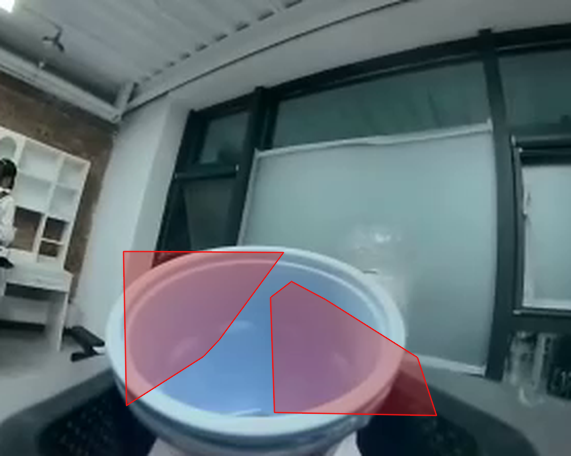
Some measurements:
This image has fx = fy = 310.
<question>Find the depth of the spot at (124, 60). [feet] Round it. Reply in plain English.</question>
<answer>Maybe 8 feet.</answer>
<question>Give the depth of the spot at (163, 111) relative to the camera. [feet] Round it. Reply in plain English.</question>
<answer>Roughly 9 feet.</answer>
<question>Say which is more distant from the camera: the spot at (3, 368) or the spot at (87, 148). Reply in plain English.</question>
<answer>The farther one is the spot at (87, 148).</answer>
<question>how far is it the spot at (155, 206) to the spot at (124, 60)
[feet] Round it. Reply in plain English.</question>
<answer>Approximately 5 feet.</answer>
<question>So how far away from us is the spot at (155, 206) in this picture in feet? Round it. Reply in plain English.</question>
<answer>It's 9 feet away.</answer>
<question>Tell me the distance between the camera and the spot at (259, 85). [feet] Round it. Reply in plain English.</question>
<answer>Around 8 feet.</answer>
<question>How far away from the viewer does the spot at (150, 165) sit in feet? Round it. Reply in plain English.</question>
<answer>It's roughly 9 feet from the lens.</answer>
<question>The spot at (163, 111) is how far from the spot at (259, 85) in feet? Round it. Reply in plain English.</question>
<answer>~3 feet</answer>
